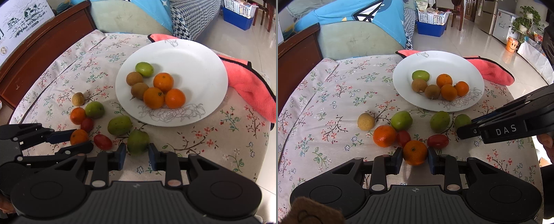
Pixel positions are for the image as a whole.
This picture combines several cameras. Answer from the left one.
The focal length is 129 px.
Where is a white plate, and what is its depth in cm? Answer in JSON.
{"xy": [198, 57], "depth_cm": 20.9}
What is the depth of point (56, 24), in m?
0.280
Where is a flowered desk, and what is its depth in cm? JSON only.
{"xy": [215, 138], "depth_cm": 15.6}
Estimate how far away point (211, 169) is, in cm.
6.6
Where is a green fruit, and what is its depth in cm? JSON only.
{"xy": [138, 142], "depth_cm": 14.0}
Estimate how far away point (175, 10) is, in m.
0.298
